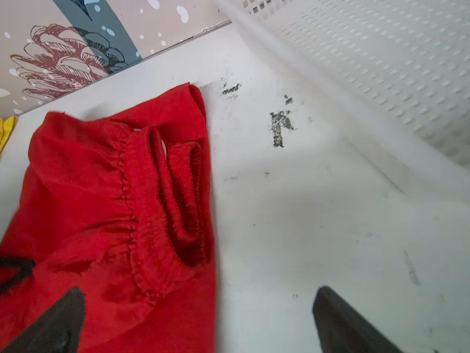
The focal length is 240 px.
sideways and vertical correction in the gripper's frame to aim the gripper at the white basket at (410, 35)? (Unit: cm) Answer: Go 22.6cm right and 8.7cm up.
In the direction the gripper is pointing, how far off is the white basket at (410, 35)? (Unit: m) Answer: Estimated 0.218m.
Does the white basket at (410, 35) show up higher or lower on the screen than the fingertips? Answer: In the frame, the white basket at (410, 35) appears higher than the fingertips.
